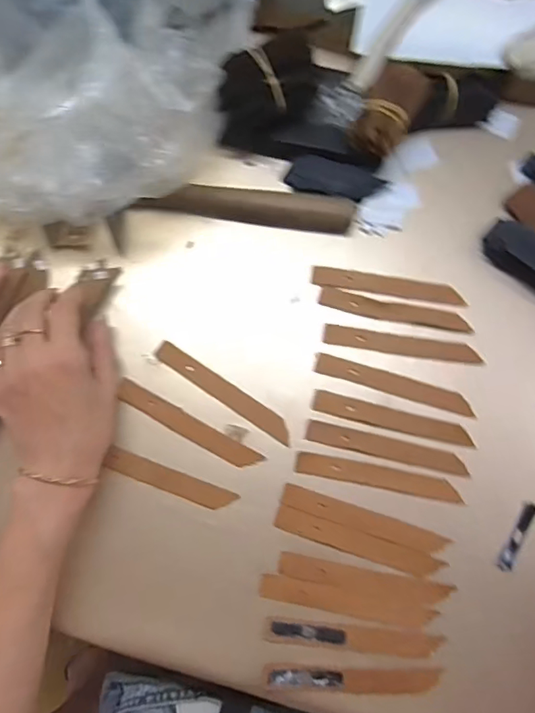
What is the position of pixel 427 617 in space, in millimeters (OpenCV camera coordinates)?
(114, 187, 377)

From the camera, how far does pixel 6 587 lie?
1.067 feet

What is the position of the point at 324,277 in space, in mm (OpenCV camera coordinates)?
(47, -65, 434)

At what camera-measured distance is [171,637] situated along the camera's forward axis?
370 mm

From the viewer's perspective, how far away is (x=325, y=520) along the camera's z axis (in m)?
0.39

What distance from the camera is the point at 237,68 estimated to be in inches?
16.29

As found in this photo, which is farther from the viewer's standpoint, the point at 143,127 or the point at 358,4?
the point at 358,4

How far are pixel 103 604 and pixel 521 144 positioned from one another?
505 mm

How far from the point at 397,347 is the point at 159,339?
0.628 ft

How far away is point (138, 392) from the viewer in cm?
40.8

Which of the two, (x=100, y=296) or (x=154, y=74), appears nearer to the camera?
(x=154, y=74)

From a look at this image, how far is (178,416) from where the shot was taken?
1.340 ft

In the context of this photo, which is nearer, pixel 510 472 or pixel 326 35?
pixel 510 472

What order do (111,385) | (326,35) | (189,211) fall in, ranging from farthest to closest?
(326,35) > (189,211) > (111,385)

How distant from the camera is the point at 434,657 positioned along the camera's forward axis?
14.60 inches

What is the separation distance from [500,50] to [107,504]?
483 millimetres

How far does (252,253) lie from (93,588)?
28.0 cm

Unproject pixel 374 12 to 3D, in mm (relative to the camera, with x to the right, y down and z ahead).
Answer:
(92, -296, 452)

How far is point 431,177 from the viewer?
1.481 ft

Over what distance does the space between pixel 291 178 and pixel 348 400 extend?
0.19 metres

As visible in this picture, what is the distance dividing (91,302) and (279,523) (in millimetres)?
217

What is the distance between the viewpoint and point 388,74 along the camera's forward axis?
427 mm

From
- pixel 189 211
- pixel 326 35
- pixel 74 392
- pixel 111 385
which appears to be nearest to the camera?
pixel 74 392
